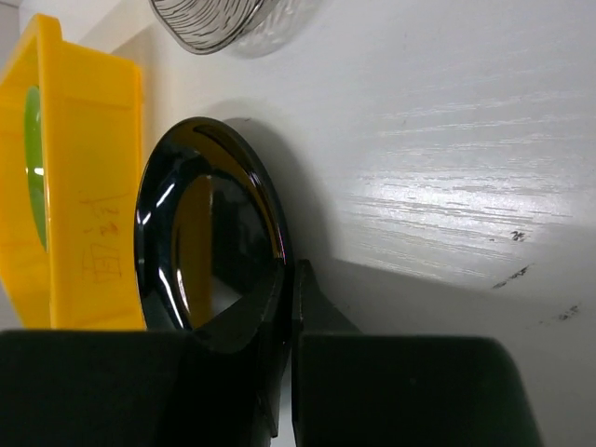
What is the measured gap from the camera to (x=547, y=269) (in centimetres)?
9.1

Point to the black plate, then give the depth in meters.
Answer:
(200, 233), 0.203 meters

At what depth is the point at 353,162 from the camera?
0.13 metres

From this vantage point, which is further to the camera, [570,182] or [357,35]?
[357,35]

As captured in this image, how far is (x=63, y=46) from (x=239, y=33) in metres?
0.13

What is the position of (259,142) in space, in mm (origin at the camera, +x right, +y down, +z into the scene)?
(-22, -37, 170)

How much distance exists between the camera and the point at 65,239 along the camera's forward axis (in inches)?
9.18

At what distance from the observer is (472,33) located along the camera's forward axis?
0.329 ft

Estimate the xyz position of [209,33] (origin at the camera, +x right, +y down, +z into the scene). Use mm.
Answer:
(-48, -93, 179)

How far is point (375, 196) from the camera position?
0.414 ft

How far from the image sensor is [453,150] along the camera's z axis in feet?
0.35

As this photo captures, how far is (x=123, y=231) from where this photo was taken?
264mm

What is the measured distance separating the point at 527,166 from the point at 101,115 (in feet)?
0.82

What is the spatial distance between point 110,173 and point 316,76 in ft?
0.59

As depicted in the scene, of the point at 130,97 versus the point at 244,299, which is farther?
the point at 130,97

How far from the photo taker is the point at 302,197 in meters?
0.15

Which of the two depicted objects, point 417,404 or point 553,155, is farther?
point 553,155

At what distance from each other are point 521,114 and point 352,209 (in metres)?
0.06
